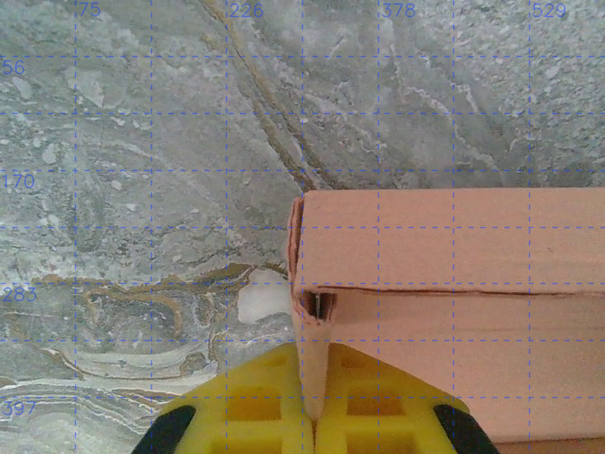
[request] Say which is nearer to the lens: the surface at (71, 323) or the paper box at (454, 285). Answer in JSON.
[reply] {"result": "paper box at (454, 285)"}
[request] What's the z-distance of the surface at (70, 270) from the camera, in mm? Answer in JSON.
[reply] {"result_mm": 108}
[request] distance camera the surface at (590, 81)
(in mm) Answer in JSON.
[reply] {"result_mm": 102}
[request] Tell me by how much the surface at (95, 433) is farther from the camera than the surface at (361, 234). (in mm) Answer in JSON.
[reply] {"result_mm": 55}
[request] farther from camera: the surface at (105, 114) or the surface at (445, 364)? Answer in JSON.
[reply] {"result": "surface at (445, 364)"}
